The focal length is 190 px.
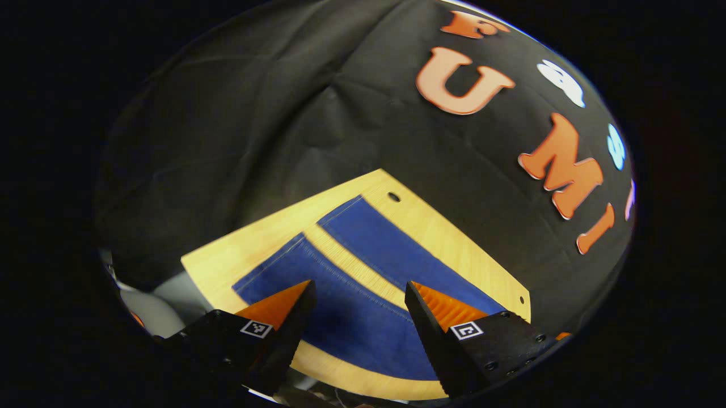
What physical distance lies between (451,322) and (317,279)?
0.27 metres

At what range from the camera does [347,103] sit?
0.67 metres

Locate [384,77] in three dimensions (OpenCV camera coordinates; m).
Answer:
(0.088, -0.583, 0.537)

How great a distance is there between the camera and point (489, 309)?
420 mm

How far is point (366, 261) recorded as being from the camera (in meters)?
0.39

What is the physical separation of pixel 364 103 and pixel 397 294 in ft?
2.52

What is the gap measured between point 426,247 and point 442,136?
45.5cm

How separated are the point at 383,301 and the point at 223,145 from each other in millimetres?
706

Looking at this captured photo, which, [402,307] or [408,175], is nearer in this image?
[402,307]

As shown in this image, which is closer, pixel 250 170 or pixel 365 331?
pixel 365 331

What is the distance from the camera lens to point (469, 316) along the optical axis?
75mm

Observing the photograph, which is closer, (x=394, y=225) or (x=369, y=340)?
(x=369, y=340)

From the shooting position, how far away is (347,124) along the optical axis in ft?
2.42

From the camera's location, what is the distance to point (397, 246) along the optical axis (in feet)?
1.56

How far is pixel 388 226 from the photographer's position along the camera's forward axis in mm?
527

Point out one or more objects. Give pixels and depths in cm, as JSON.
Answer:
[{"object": "jeans", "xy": [387, 254], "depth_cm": 43.3}, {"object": "wooden table", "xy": [447, 238], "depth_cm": 65.6}]

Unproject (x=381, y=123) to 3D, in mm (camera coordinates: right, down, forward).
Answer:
(82, -402, 683)

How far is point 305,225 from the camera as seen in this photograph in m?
0.39
